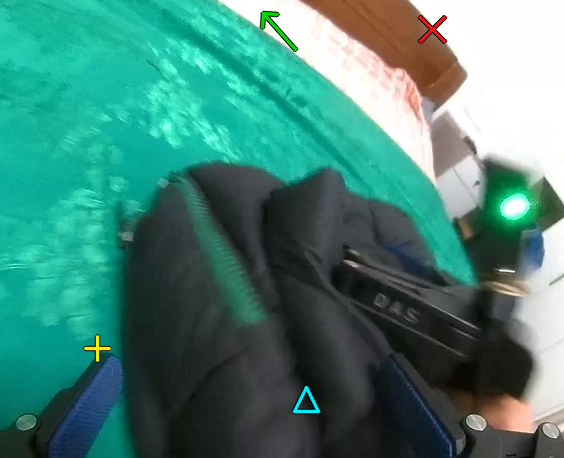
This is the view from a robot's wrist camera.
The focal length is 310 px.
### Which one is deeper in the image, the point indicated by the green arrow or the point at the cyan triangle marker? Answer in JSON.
{"result": "point indicated by the green arrow"}

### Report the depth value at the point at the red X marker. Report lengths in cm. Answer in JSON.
{"result_cm": 139.3}

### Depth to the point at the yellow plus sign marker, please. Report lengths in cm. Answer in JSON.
{"result_cm": 12.7}

